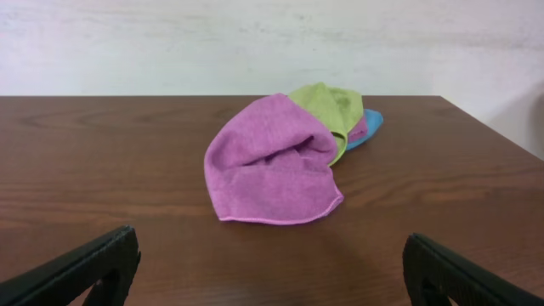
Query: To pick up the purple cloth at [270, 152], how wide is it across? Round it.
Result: 18 cm
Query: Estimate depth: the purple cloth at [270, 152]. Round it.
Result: 35 cm
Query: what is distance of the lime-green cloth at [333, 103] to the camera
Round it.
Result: 43 cm
